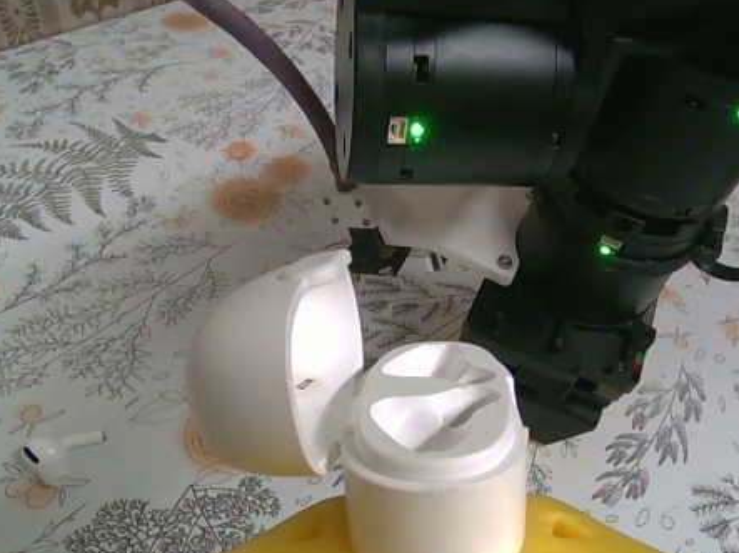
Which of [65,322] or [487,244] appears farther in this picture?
[65,322]

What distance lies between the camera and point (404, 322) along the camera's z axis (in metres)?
0.36

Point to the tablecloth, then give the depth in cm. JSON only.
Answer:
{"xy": [54, 232], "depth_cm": 39.2}

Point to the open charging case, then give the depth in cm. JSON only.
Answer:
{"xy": [436, 482], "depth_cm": 6.2}

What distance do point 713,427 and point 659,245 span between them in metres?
0.17

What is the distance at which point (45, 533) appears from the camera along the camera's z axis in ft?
0.87

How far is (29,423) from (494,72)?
0.26m

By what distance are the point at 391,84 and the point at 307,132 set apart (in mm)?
348

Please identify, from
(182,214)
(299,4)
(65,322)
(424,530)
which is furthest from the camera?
(299,4)

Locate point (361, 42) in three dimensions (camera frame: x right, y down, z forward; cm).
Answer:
(-0.2, -5.2, 14.6)

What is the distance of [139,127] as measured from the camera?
0.48 m

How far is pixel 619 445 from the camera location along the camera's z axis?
1.008 feet

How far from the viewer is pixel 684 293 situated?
38.8 cm

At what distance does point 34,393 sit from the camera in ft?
1.02

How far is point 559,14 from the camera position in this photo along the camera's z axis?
0.15m

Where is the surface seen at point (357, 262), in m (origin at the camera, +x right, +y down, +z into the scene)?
(-0.004, -0.006, 0.270)

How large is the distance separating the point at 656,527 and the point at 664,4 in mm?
230

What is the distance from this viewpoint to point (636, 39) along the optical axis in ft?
0.50

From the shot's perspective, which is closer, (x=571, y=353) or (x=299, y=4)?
(x=571, y=353)
